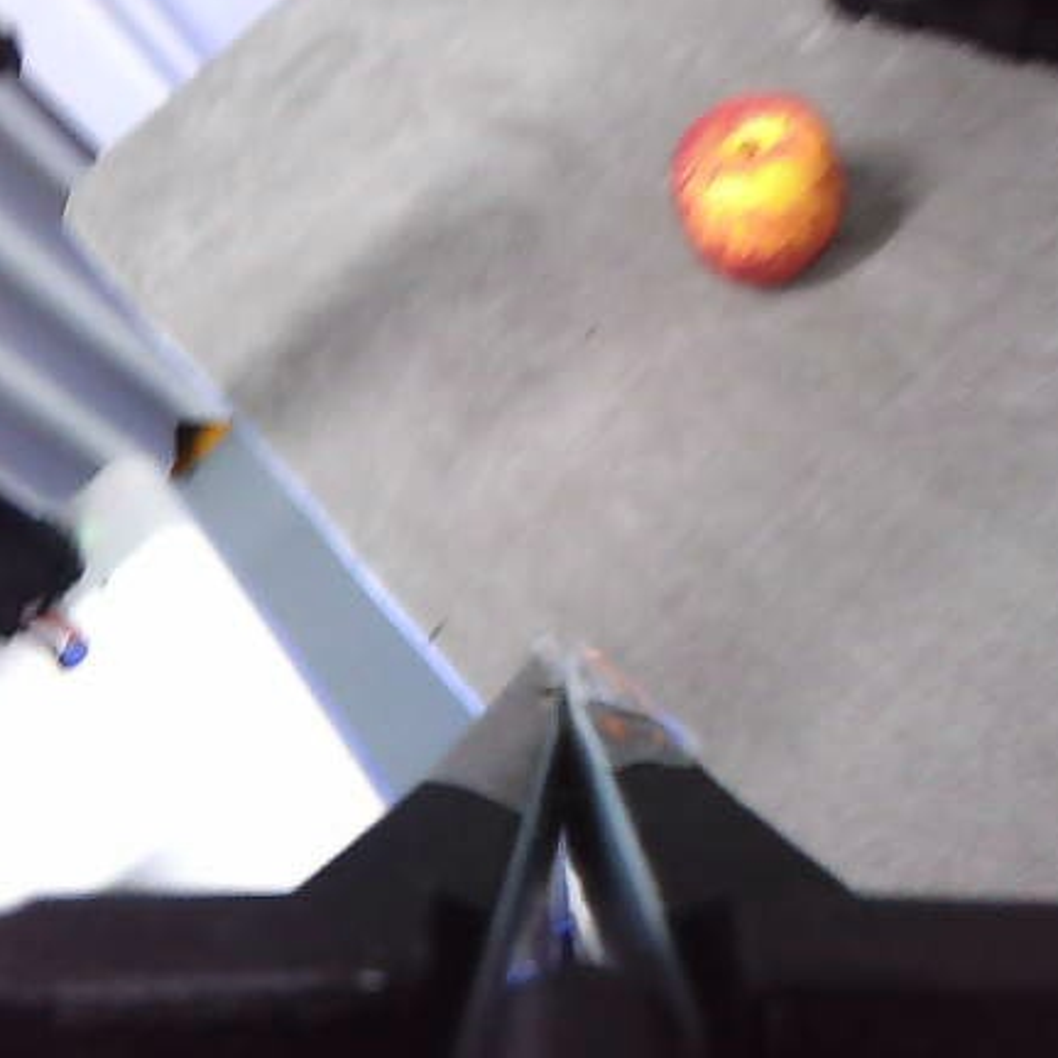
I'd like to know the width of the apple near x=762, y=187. Approximately 6.7 centimetres
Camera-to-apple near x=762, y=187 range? Approximately 43.8 centimetres
